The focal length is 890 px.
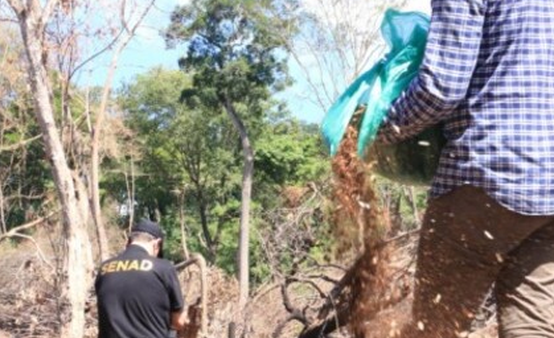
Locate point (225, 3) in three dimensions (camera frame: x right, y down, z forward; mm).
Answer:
(-1715, -5519, 29620)

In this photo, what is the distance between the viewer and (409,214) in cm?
1017

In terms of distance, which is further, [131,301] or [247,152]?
[247,152]

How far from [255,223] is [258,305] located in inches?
804

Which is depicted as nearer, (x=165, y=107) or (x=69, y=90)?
(x=69, y=90)

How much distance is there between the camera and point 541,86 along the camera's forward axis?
7.36ft

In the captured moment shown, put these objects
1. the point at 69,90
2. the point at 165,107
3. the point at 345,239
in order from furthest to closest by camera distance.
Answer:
the point at 165,107 → the point at 69,90 → the point at 345,239

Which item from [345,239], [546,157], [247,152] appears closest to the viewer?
[546,157]

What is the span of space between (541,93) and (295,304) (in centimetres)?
672

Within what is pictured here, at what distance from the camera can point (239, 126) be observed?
29306 mm

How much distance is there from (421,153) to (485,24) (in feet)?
1.45

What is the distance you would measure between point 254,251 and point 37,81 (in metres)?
18.3

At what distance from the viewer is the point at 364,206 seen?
2.85 m

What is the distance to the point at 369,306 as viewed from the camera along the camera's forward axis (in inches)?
124

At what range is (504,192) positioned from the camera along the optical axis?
86.9 inches

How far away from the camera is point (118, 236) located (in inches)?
1284

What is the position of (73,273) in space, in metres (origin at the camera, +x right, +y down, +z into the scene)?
(-2.92, 1.51, 13.03)

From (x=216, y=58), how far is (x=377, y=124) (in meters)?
27.4

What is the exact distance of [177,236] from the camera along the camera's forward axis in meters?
35.2

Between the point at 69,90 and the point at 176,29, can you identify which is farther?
the point at 176,29

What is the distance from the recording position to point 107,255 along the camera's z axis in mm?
21363

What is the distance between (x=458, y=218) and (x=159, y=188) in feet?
114

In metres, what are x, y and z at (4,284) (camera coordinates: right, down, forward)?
(-5.20, 2.21, 17.39)
